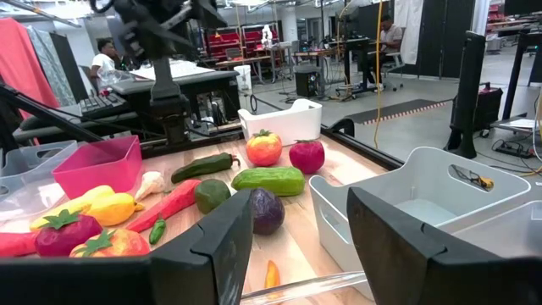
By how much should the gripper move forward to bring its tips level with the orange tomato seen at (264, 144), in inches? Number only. 16.7
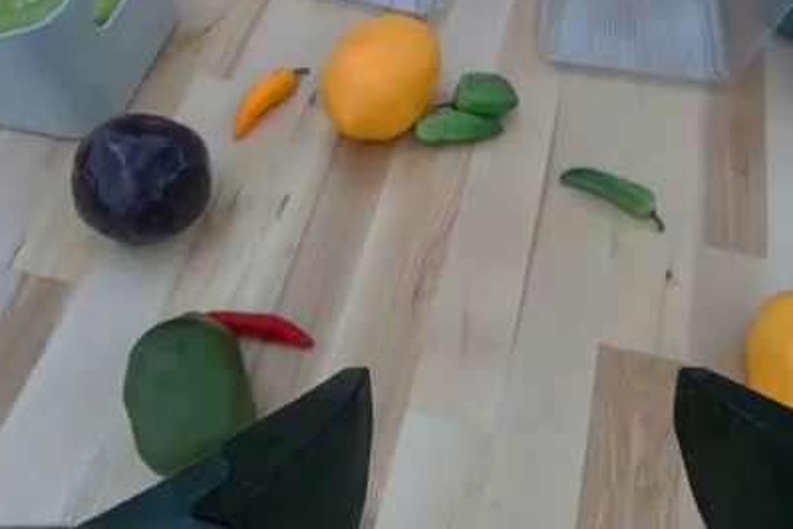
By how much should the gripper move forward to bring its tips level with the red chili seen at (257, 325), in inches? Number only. 7.5
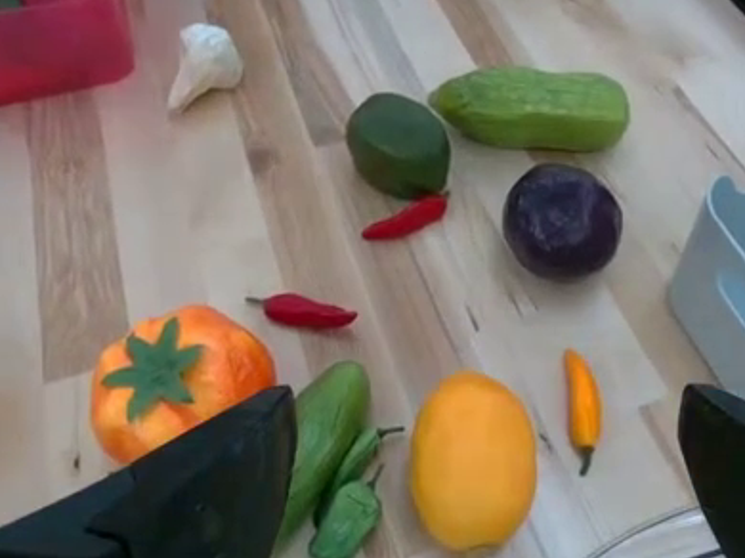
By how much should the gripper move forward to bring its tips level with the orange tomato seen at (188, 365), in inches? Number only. 5.6
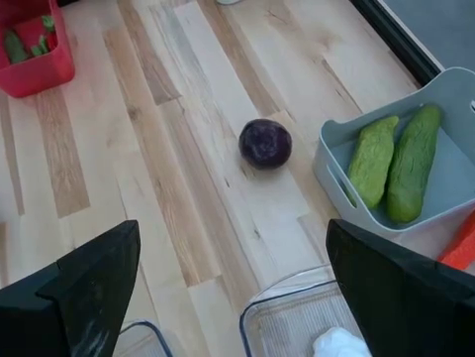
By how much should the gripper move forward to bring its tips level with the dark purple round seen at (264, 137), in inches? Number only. 11.1
